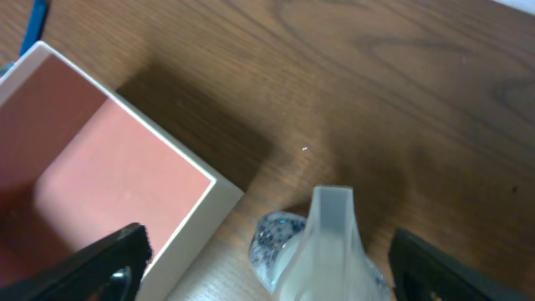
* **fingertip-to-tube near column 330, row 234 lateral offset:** 2cm right
